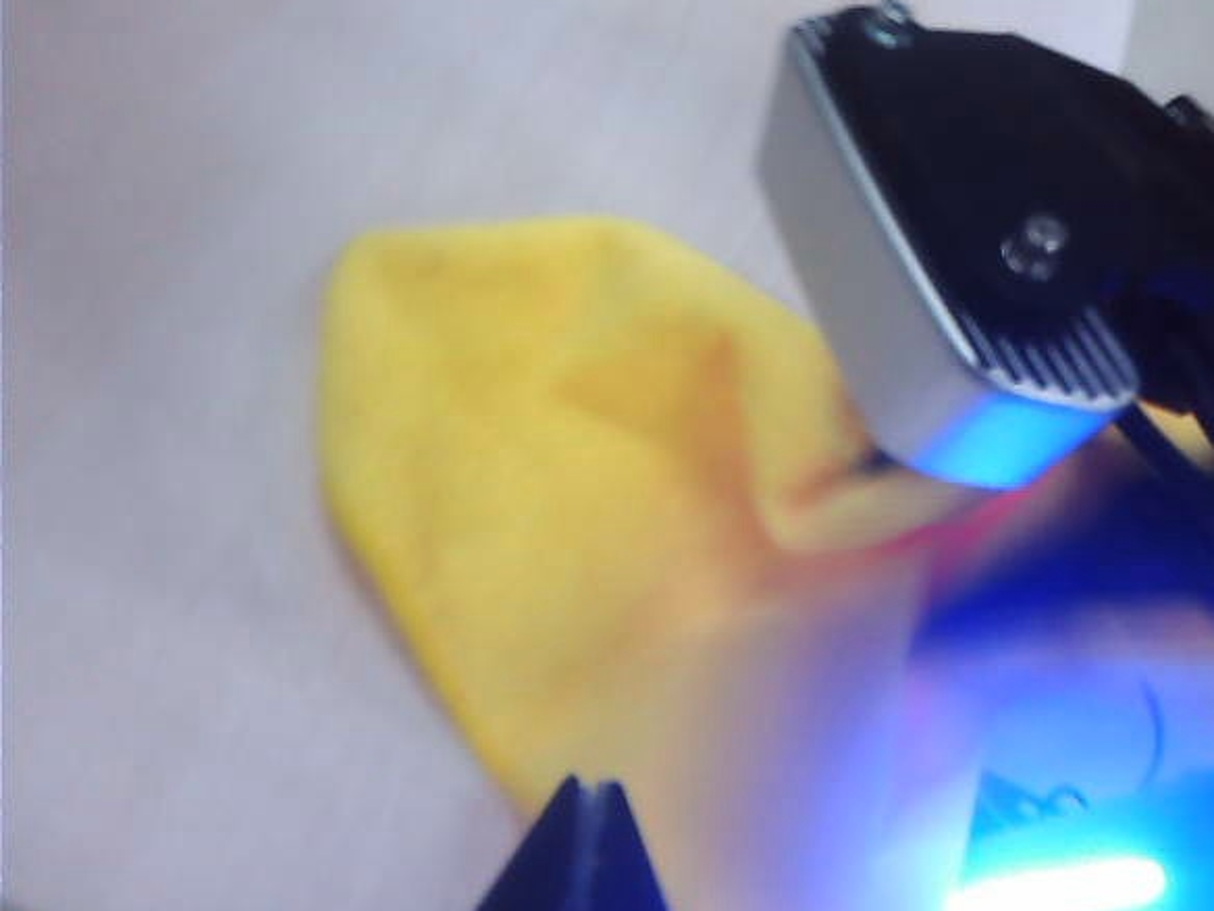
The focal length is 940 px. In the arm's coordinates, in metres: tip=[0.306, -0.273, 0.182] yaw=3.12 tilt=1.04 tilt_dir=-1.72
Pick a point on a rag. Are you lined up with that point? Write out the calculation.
Rag: pixel (562, 521)
Going straight down, the gripper lands at: (497, 886)
Error right in the picture ≈ 0.005 m
Error up in the picture ≈ 0.085 m
Picture right, in the arm's axes = (cos(yaw), sin(yaw)) = (cos(3.12), sin(3.12)) = (-1.000, 0.022)
Picture up, in the arm's axes = (-sin(yaw), cos(yaw)) = (-0.022, -1.000)
Move = error right × picture right + error up × picture up = 0.005 × (-1.000, 0.022) + 0.085 × (-0.022, -1.000) = (-0.007, -0.085) m
New position = tip + move = (0.306, -0.273) + (-0.007, -0.085) = (0.299, -0.358) m
Distance to move = √((-0.007)² + (-0.085)²) = 0.085 m
Lined up (within 0.02 m)? 0.085 ≥ 0.02, so no
